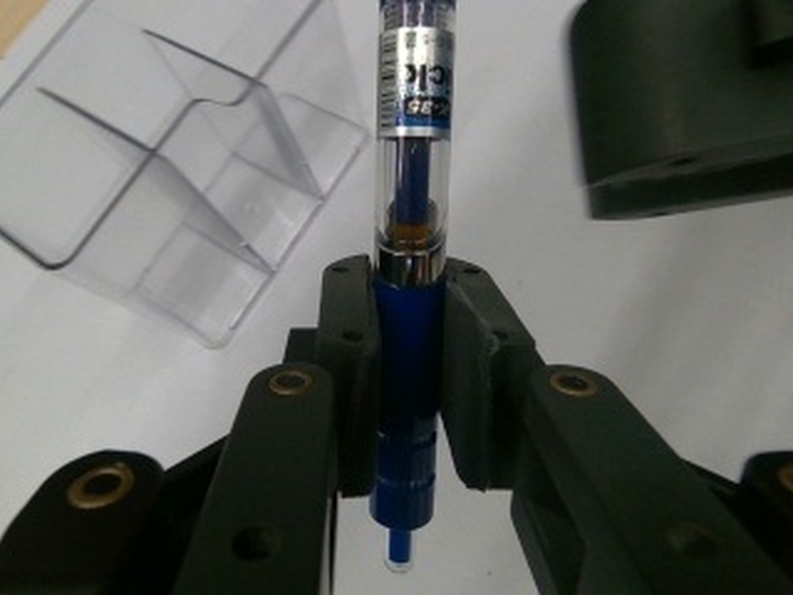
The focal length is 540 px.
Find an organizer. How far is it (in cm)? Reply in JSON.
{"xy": [149, 167], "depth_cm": 14.9}
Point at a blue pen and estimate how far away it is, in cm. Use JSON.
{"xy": [417, 30], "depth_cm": 9.1}
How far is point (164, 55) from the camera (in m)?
0.20
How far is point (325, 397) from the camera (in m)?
0.07
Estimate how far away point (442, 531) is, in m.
0.20
